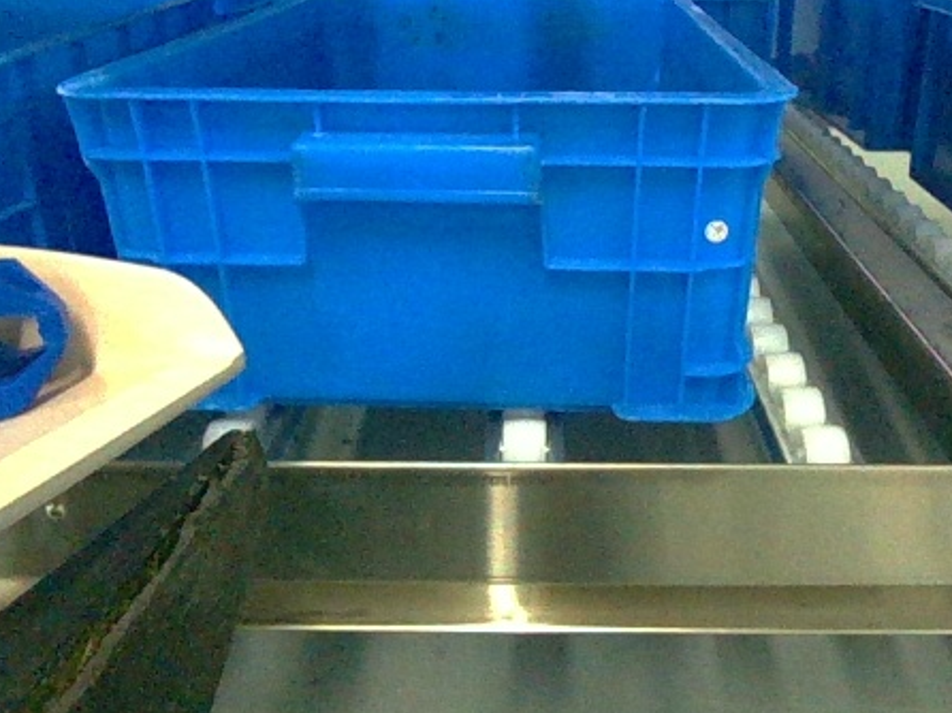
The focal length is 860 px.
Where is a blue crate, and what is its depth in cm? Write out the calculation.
Position in the image: (436, 197)
Edge pixels: (102, 190), (759, 210)
Span in pixels = sqrt((759 - 102)^2 + (210 - 190)^2) = 657 px
Actual span: about 29.4 cm
Distance from the camera = focal length * actual span / span in pixels = 860 * 29.4 / 657 = 38.5 cm
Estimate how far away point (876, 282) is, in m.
0.533
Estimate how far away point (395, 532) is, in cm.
37.3
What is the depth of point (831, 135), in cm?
89.9
